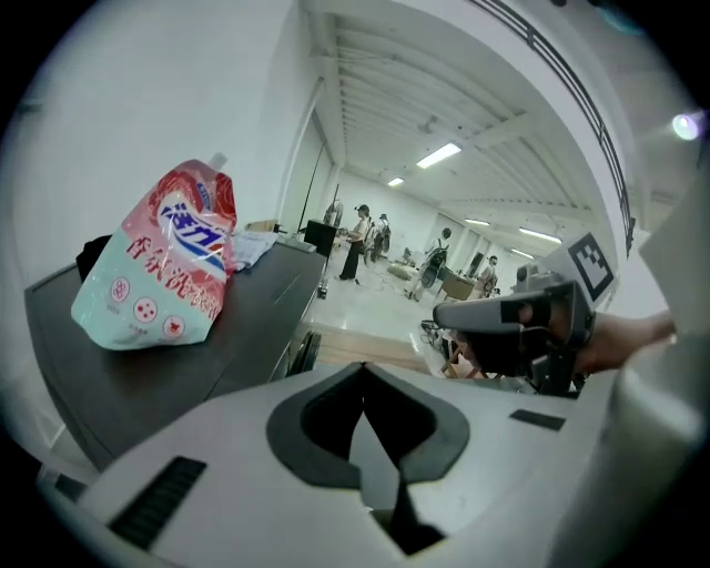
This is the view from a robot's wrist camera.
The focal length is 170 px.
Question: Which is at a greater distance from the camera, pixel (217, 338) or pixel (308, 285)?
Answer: pixel (308, 285)

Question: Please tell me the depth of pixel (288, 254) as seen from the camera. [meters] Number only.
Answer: 0.47

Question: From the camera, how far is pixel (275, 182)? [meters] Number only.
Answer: 1.48

